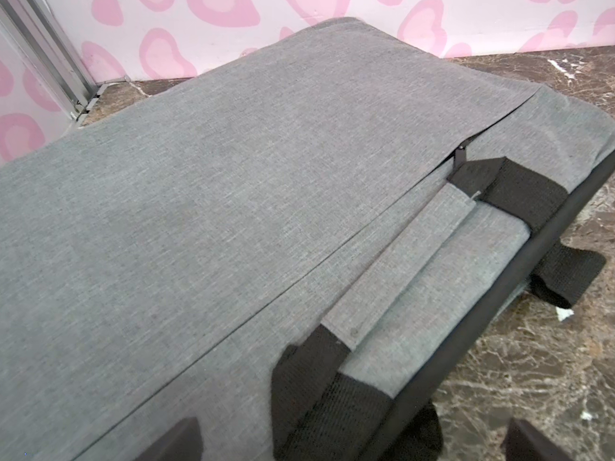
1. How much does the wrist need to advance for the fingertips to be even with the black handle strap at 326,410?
About 2.0 centimeters.
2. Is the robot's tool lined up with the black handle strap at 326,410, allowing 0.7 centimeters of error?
No.
